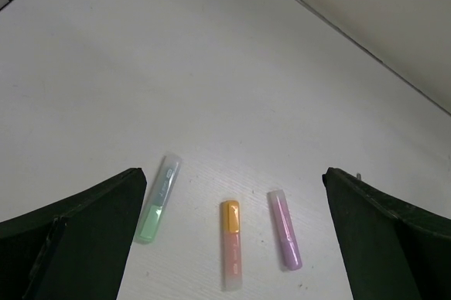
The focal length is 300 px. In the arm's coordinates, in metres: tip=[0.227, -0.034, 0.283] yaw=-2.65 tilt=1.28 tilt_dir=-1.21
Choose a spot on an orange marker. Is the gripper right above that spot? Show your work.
Orange marker: at (233, 274)
Going straight down, the gripper lands at: (158, 225)
Error right in the image ~ 0.103 m
Error up in the image ~ -0.060 m
Image right, in the arm's axes = (cos(yaw), sin(yaw)) = (cos(-2.65), sin(-2.65)) = (-0.882, -0.472)
Image up, in the arm's axes = (-sin(yaw), cos(yaw)) = (0.472, -0.882)
Move = error right * image right + error up * image up = 0.103 * (-0.882, -0.472) + (-0.060) * (0.472, -0.882) = (-0.119, 0.004) m
Goal = tip + move = (0.227, -0.034) + (-0.119, 0.004) = (0.108, -0.030) m
Length of the move = sqrt((-0.119)**2 + 0.004**2) = 0.119 m
Lined up (within 0.02 m)? 0.119 >= 0.02, so no
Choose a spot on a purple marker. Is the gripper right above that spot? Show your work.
Purple marker: at (292, 256)
Going straight down, the gripper lands at: (158, 225)
Error right in the image ~ 0.192 m
Error up in the image ~ -0.038 m
Image right, in the arm's axes = (cos(yaw), sin(yaw)) = (cos(-2.65), sin(-2.65)) = (-0.882, -0.472)
Image up, in the arm's axes = (-sin(yaw), cos(yaw)) = (0.472, -0.882)
Move = error right * image right + error up * image up = 0.192 * (-0.882, -0.472) + (-0.038) * (0.472, -0.882) = (-0.187, -0.057) m
Goal = tip + move = (0.227, -0.034) + (-0.187, -0.057) = (0.040, -0.091) m
Length of the move = sqrt((-0.187)**2 + (-0.057)**2) = 0.195 m
Lined up (within 0.02 m)? 0.195 >= 0.02, so no
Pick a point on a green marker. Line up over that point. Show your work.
Green marker: at (164, 182)
Going straight down, the gripper lands at: (158, 225)
Error right in the image ~ 0.003 m
Error up in the image ~ 0.054 m
Image right, in the arm's axes = (cos(yaw), sin(yaw)) = (cos(-2.65), sin(-2.65)) = (-0.882, -0.472)
Image up, in the arm's axes = (-sin(yaw), cos(yaw)) = (0.472, -0.882)
Move = error right * image right + error up * image up = 0.003 * (-0.882, -0.472) + 0.054 * (0.472, -0.882) = (0.023, -0.049) m
Goal = tip + move = (0.227, -0.034) + (0.023, -0.049) = (0.250, -0.083) m
Length of the move = sqrt(0.023**2 + (-0.049)**2) = 0.054 m
Lined up already (within 0.02 m)? 0.054 >= 0.02, so no
